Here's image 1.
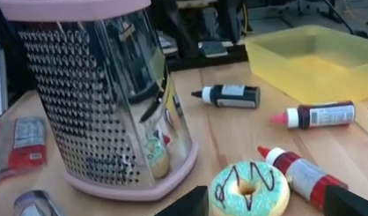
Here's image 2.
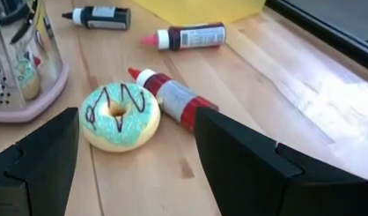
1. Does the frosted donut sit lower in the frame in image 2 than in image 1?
no
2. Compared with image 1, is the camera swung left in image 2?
no
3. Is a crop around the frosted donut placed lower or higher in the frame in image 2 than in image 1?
higher
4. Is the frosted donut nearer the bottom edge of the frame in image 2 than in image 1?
no
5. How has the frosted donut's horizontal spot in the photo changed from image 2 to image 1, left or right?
right
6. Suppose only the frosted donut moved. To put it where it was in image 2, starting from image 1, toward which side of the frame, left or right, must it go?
left
